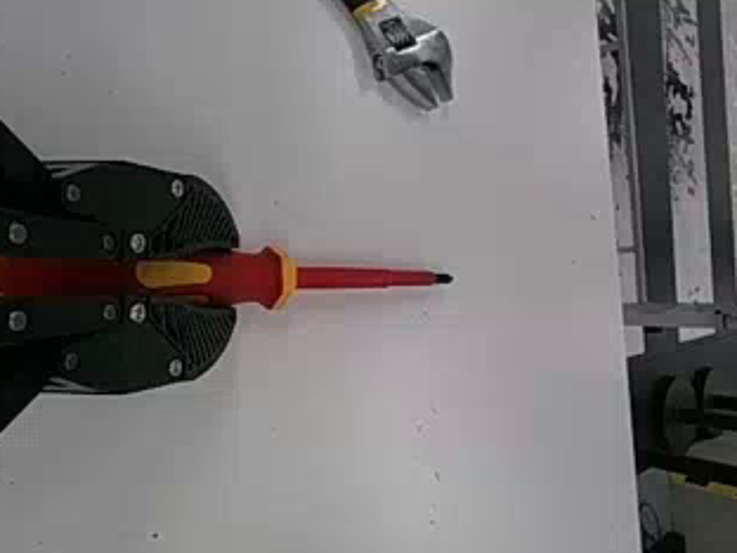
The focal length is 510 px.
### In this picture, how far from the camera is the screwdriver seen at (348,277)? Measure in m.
~0.23 meters

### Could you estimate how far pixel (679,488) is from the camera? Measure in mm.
~1995 millimeters

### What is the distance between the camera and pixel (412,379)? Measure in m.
~0.28 meters

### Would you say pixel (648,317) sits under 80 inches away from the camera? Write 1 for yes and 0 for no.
1

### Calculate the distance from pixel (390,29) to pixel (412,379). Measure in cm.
~18 centimeters

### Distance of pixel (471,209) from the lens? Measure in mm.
~308 millimeters

